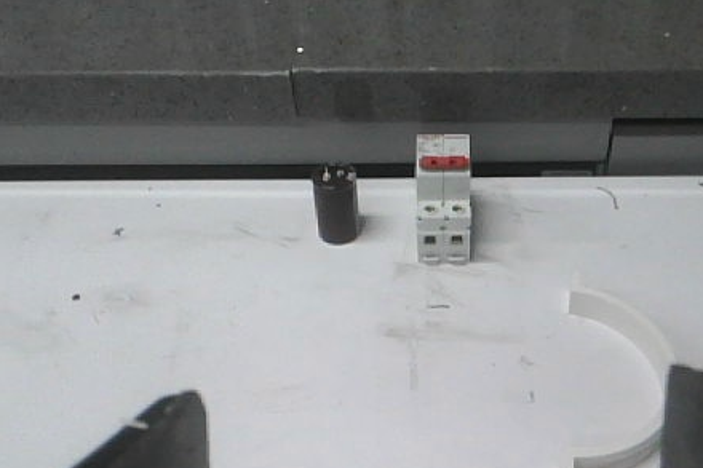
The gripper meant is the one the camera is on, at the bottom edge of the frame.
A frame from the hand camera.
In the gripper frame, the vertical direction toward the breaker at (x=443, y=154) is down.
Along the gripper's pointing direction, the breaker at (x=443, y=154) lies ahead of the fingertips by 388 mm.
